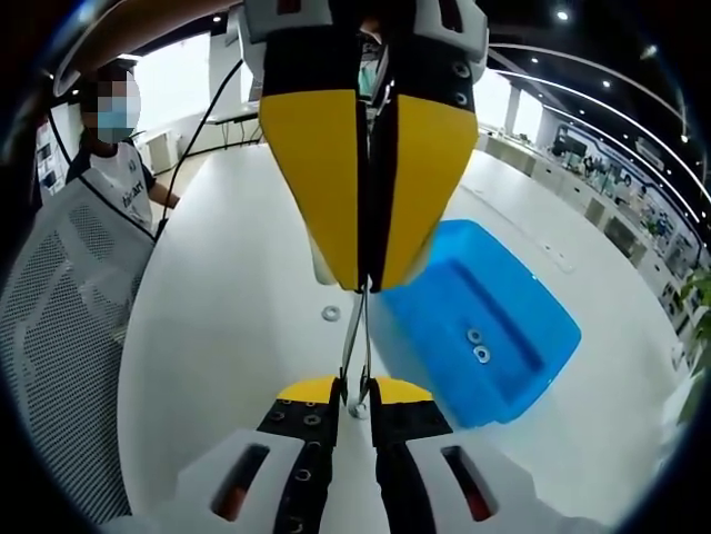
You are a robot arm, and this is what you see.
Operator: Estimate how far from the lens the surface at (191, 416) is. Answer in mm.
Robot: Around 108 mm
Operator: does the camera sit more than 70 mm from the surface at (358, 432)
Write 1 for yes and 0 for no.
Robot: 1
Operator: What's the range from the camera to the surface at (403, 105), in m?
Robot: Around 0.041 m
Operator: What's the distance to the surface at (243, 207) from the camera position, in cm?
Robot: Around 31.4 cm
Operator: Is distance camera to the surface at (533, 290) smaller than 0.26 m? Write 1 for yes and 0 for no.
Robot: 1
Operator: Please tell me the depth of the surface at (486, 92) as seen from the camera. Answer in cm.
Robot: Around 308.7 cm
